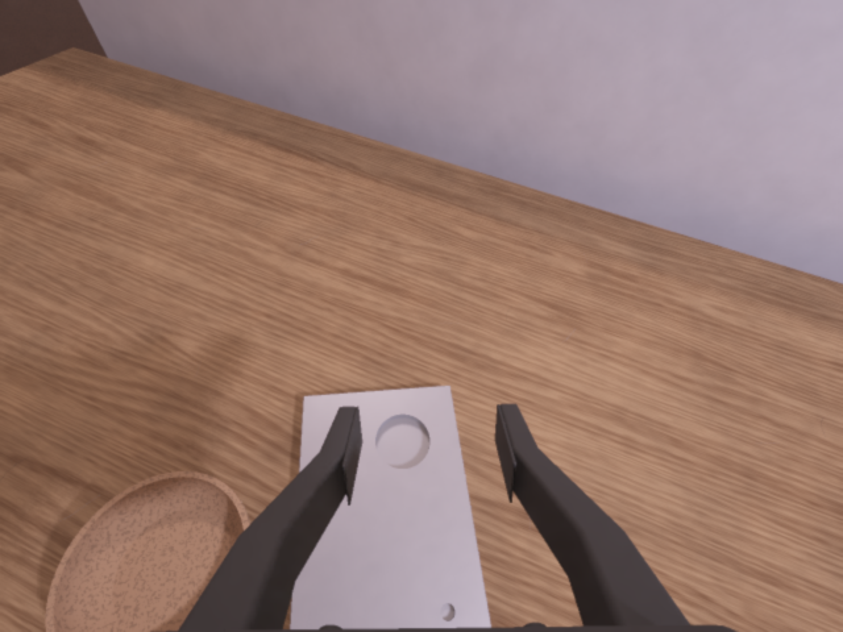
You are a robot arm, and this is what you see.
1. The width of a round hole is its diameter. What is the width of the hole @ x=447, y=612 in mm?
10
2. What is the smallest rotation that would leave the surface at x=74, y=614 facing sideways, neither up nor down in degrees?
24
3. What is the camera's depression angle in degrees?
54
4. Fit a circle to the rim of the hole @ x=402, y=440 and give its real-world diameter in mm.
45
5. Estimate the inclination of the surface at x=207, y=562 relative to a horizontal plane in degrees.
0
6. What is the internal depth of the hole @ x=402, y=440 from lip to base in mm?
8
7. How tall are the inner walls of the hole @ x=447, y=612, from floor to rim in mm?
4
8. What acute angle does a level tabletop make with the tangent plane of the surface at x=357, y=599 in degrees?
0
